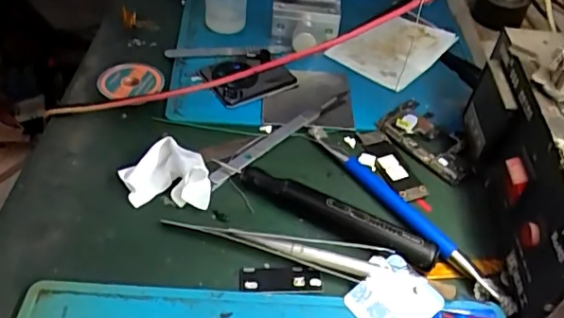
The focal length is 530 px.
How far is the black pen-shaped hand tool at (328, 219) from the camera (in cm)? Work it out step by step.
Edge pixels: (239, 174), (435, 261)
Real span parallel to the image plane ≈ 12.6 cm
Apparent span = sqrt((435 - 239)^2 + (261 - 174)^2) = 214 px
Distance from the camera = focal length * real span / apparent span = 530 * 12.6 / 214 = 31.2 cm
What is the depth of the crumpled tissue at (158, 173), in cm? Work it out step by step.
Edge pixels: (117, 173), (209, 173)
Real span parallel to the image plane ≈ 5.6 cm
Apparent span = 209 - 117 = 92 px
Distance from the camera = focal length * real span / apparent span = 530 * 5.6 / 92 = 32.3 cm
